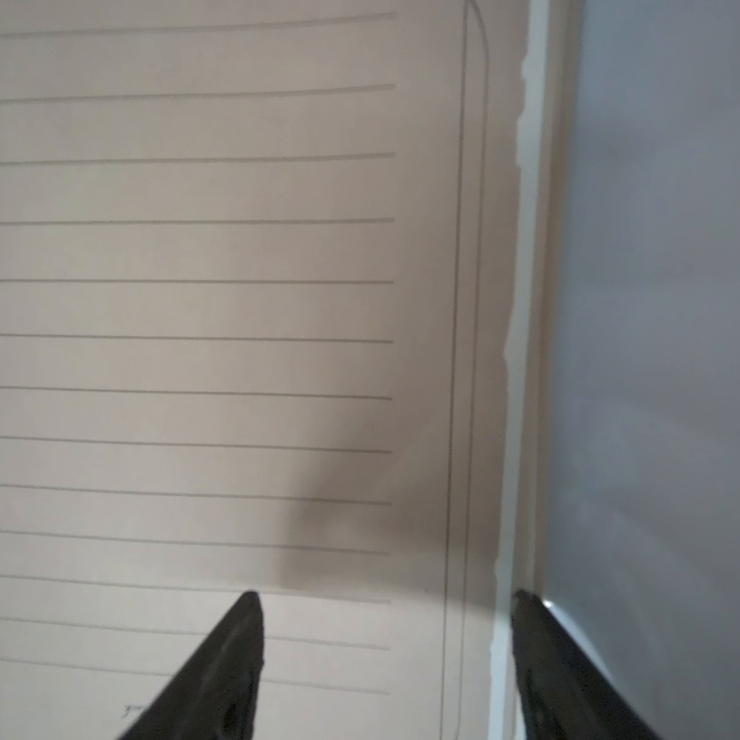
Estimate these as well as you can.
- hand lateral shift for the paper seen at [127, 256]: Left 5.8 cm.
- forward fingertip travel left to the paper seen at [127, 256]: 3.0 cm.
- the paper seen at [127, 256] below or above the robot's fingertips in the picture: Above.
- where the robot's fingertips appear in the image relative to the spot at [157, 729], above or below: Above.
